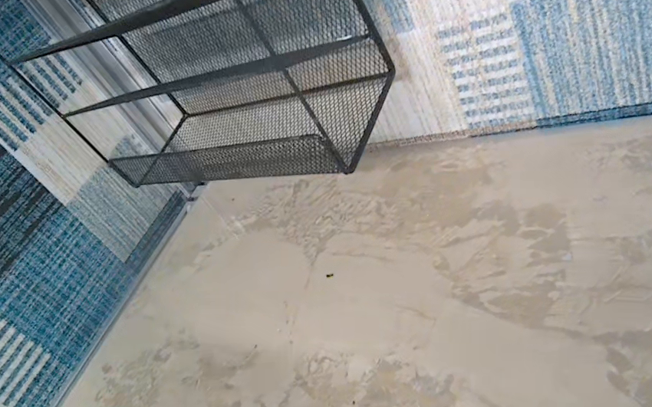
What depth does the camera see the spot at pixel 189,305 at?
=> Around 22 in
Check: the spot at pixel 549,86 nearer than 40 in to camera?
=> Yes
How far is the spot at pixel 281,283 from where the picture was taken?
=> Around 20 in
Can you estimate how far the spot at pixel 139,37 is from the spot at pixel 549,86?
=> Around 18 in
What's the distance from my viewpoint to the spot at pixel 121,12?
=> Around 24 in
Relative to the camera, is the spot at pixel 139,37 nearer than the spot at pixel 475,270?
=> No
